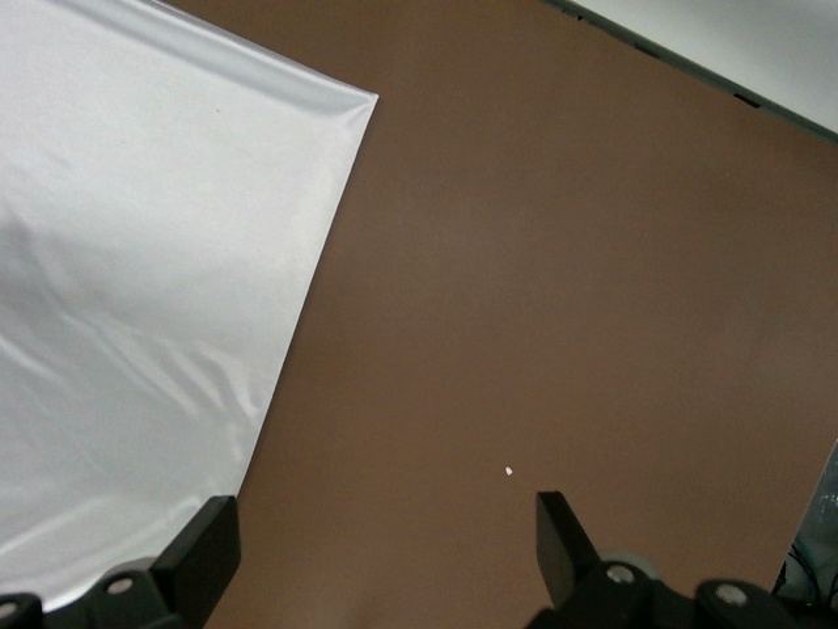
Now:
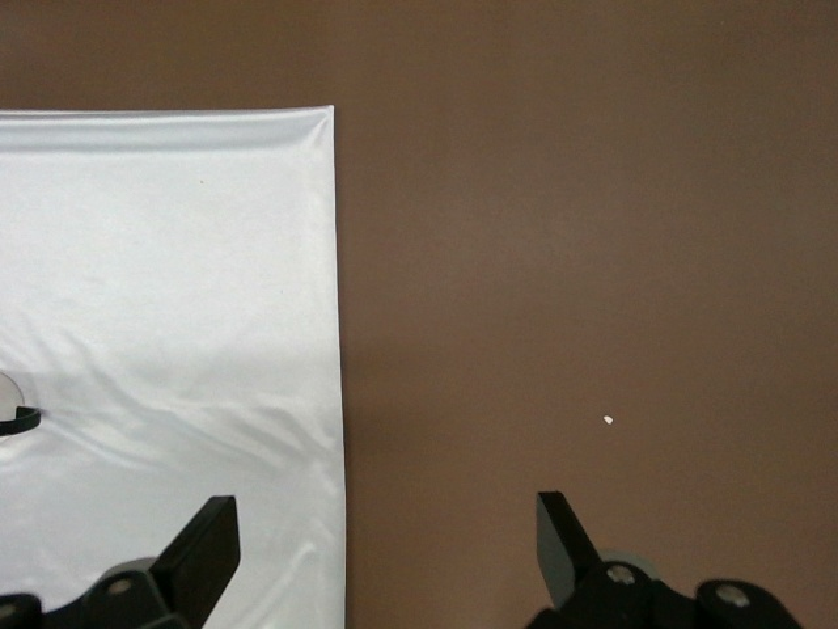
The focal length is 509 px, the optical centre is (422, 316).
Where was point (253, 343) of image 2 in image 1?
[211, 290]
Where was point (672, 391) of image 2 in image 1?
[569, 464]
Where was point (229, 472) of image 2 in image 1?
[138, 406]
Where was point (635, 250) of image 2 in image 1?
[587, 336]
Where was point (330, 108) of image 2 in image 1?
[375, 96]
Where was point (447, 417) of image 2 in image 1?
[371, 423]
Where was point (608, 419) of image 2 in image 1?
[508, 471]
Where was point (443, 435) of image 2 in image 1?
[361, 438]
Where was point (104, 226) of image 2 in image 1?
[93, 110]
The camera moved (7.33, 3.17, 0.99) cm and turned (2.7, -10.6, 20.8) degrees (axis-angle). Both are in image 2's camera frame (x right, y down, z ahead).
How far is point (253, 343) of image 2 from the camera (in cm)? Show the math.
Match in image 1: (211, 290)
Lens distortion: small
Corrected for the turn = (211, 290) rotated by (-2.7, 10.6, -20.8) degrees = (321, 370)
Parallax in x = 321 - 253 = 68 px
Pixels from centre = 321 - 422 = -101 px
Depth = (focal length × move right - pixels from centre × move ahead) / parallax = (509 × 7.33 - (-101) × 0.99) / 68 = (3730.97 - (-99.99)) / 68 = 3830.96 / 68 = 56.3 cm
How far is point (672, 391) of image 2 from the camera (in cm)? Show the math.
Match in image 1: (569, 464)
Lens distortion: small
Corrected for the turn = (569, 464) rotated by (-2.7, 10.6, -20.8) degrees = (732, 417)
Parallax in x = 732 - 672 = 60 px
Pixels from centre = 732 - 422 = 310 px
Depth = (focal length × move right - pixels from centre × move ahead) / parallax = (509 × 7.33 - 310 × 0.99) / 60 = (3730.97 - 306.9) / 60 = 3424.07 / 60 = 57.1 cm
